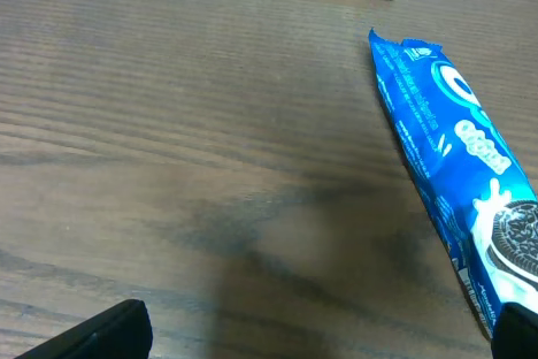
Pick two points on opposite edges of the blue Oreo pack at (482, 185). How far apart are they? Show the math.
Physical size ≈ 4.8 cm
Opposite edges: (428, 212), (519, 167)
Apparent size = sqrt((519 - 428)^2 + (212 - 167)^2) = 102 px
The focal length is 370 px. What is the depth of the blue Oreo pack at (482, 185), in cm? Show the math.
Depth = focal length * physical size / apparent size = 370 * 4.8 / 102 = 17.4 cm
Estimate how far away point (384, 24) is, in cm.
25.2
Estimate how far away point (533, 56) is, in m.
0.247
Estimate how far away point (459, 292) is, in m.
0.190
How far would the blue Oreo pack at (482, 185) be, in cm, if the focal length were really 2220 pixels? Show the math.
Depth = focal length * physical size / apparent size = 2220 * 4.8 / 102 = 104.5 cm
